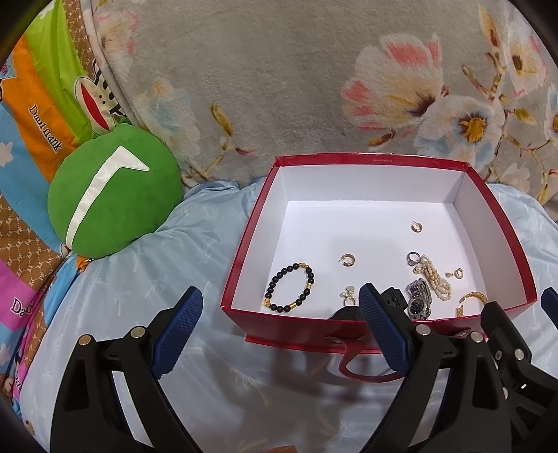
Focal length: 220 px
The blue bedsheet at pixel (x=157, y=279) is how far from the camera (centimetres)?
~30.2 cm
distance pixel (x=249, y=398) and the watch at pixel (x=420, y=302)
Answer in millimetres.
~216 mm
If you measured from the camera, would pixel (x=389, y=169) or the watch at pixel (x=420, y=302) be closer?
the watch at pixel (x=420, y=302)
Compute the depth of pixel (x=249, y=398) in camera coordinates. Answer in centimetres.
~16.3 cm
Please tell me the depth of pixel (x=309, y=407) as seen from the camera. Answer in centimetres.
~15.1 cm
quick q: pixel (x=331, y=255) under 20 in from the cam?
yes
